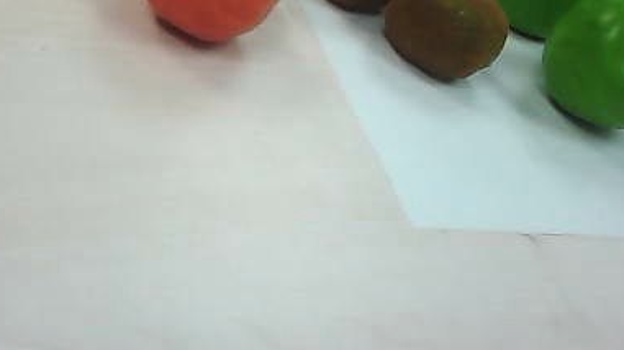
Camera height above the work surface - 21.4cm.
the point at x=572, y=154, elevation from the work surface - 0.0cm.
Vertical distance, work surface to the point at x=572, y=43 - 4.3cm.
